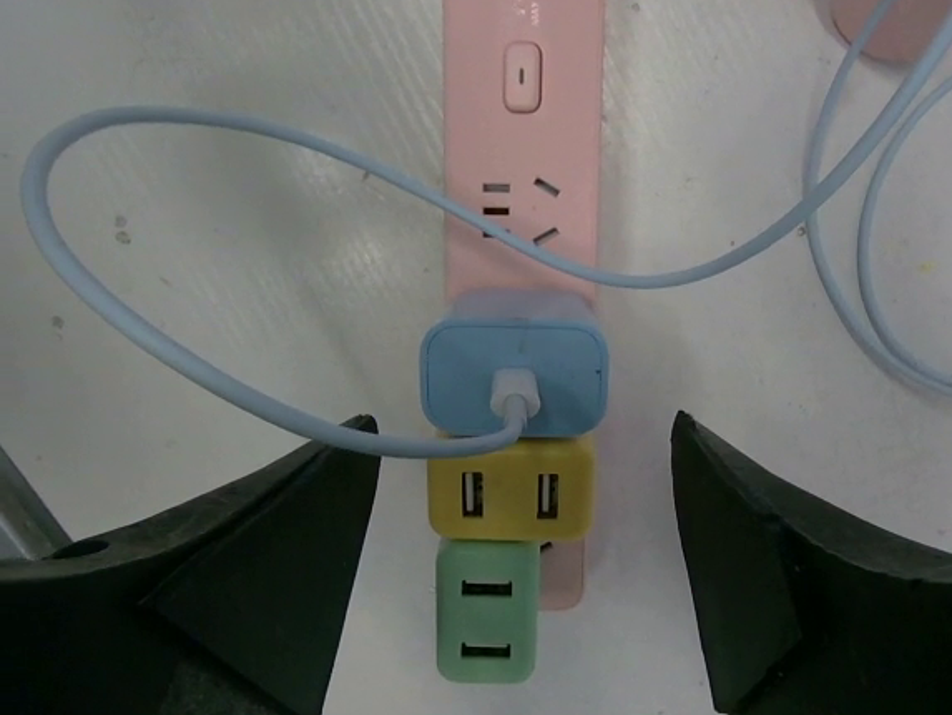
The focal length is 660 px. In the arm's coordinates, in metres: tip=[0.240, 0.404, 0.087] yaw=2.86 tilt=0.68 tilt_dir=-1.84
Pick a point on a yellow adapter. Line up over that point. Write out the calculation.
Yellow adapter: pixel (510, 491)
Going straight down, the gripper lands at: (522, 431)
Gap right in the picture ≈ -0.003 m
Gap up in the picture ≈ -0.015 m
Picture right, in the arm's axes = (cos(yaw), sin(yaw)) = (cos(2.86), sin(2.86)) = (-0.961, 0.278)
Picture up, in the arm's axes = (-sin(yaw), cos(yaw)) = (-0.278, -0.961)
Move = gap right × picture right + gap up × picture up = -0.003 × (-0.961, 0.278) + (-0.015) × (-0.278, -0.961) = (0.007, 0.014) m
Goal = tip + move = (0.240, 0.404) + (0.007, 0.014) = (0.247, 0.418) m
Distance to move = √(0.007² + 0.014²) = 0.016 m
Lined up before moving (within 0.02 m)? 0.016 < 0.02, so yes
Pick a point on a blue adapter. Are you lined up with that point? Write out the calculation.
Blue adapter: pixel (461, 371)
Going straight down, the gripper lands at: (522, 431)
Gap right in the picture ≈ -0.013 m
Gap up in the picture ≈ 0.014 m
Picture right, in the arm's axes = (cos(yaw), sin(yaw)) = (cos(2.86), sin(2.86)) = (-0.961, 0.278)
Picture up, in the arm's axes = (-sin(yaw), cos(yaw)) = (-0.278, -0.961)
Move = gap right × picture right + gap up × picture up = -0.013 × (-0.961, 0.278) + 0.014 × (-0.278, -0.961) = (0.009, -0.017) m
Goal = tip + move = (0.240, 0.404) + (0.009, -0.017) = (0.249, 0.387) m
Distance to move = √(0.009² + (-0.017)²) = 0.019 m
Lined up (within 0.02 m)? 0.019 < 0.02, so yes
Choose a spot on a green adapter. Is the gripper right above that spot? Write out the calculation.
Green adapter: pixel (487, 616)
Going straight down, the gripper lands at: (522, 431)
Gap right in the picture ≈ -0.009 m
Gap up in the picture ≈ -0.049 m
Picture right, in the arm's axes = (cos(yaw), sin(yaw)) = (cos(2.86), sin(2.86)) = (-0.961, 0.278)
Picture up, in the arm's axes = (-sin(yaw), cos(yaw)) = (-0.278, -0.961)
Move = gap right × picture right + gap up × picture up = -0.009 × (-0.961, 0.278) + (-0.049) × (-0.278, -0.961) = (0.022, 0.045) m
Goal = tip + move = (0.240, 0.404) + (0.022, 0.045) = (0.262, 0.449) m
Distance to move = √(0.022² + 0.045²) = 0.050 m
Lined up (within 0.02 m)? 0.050 ≥ 0.02, so no
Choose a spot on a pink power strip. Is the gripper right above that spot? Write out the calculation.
Pink power strip: pixel (522, 122)
Going straight down, the gripper lands at: (522, 431)
Gap right in the picture ≈ -0.001 m
Gap up in the picture ≈ 0.073 m
Picture right, in the arm's axes = (cos(yaw), sin(yaw)) = (cos(2.86), sin(2.86)) = (-0.961, 0.278)
Picture up, in the arm's axes = (-sin(yaw), cos(yaw)) = (-0.278, -0.961)
Move = gap right × picture right + gap up × picture up = -0.001 × (-0.961, 0.278) + 0.073 × (-0.278, -0.961) = (-0.019, -0.070) m
Goal = tip + move = (0.240, 0.404) + (-0.019, -0.070) = (0.221, 0.334) m
Distance to move = √((-0.019)² + (-0.070)²) = 0.073 m
Lined up (within 0.02 m)? 0.073 ≥ 0.02, so no
